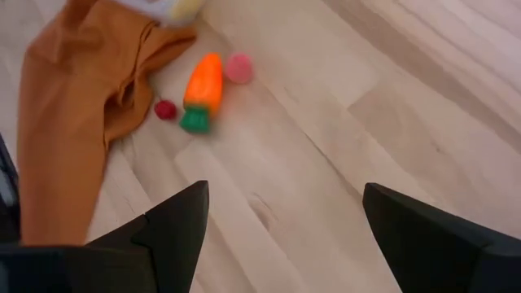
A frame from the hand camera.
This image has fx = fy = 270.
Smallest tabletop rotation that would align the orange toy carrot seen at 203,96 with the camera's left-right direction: 76°
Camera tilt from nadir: 17°
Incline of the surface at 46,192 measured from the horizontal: 22°
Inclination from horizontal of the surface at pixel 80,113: 9°
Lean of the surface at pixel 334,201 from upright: 90°
